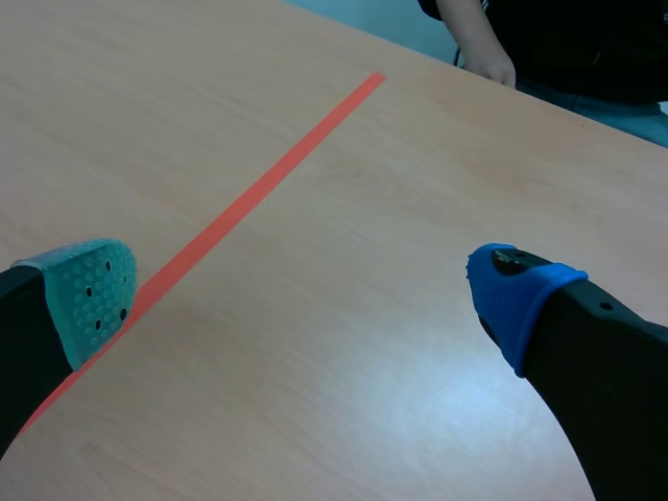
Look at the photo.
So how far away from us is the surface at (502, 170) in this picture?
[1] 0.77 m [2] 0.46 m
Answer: 2
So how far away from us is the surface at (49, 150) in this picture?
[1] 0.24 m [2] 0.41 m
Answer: 2
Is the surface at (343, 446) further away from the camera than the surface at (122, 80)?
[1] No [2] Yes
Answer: 1
